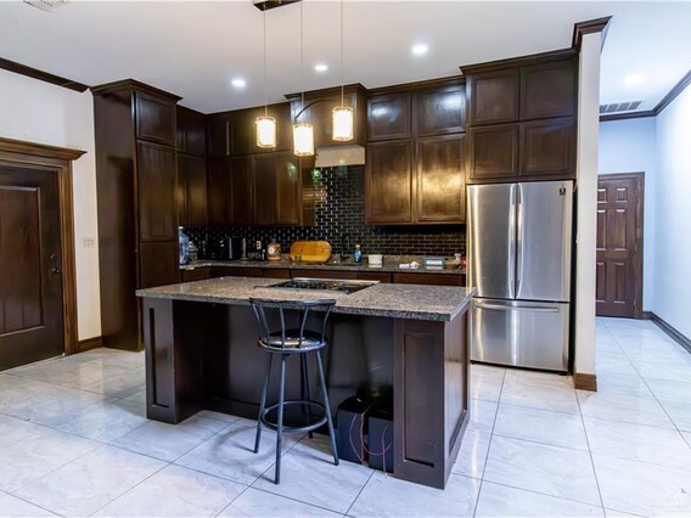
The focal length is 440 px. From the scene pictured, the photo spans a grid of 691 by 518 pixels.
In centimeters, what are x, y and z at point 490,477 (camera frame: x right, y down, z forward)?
(74, 111, 225)

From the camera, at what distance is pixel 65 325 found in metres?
4.40

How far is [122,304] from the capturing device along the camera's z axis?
451 centimetres

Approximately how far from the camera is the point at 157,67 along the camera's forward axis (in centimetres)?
393

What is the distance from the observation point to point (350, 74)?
4.21 meters

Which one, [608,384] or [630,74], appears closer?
[608,384]

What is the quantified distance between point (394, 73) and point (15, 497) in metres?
4.18

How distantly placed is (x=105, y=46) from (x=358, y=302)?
304 cm

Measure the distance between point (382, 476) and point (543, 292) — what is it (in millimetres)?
2411

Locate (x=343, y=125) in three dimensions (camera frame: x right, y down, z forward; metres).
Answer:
(-0.01, -0.78, 2.57)

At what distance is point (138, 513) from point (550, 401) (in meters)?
2.77

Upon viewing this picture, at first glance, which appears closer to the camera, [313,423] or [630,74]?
[313,423]

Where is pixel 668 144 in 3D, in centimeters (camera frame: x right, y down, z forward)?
(382, -136, 532)

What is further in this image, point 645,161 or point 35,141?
point 645,161

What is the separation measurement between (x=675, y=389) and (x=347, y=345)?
2.78m

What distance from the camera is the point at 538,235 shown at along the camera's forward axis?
3.88 metres

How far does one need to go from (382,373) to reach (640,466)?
1.42m

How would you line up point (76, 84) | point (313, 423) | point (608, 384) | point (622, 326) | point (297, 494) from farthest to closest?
point (622, 326), point (76, 84), point (608, 384), point (313, 423), point (297, 494)

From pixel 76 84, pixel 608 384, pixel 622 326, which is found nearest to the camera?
pixel 608 384

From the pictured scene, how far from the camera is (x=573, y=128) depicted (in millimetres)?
3901

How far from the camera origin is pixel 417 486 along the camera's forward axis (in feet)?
7.05

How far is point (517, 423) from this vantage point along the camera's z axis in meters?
2.87

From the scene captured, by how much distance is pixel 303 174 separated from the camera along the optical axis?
5133mm
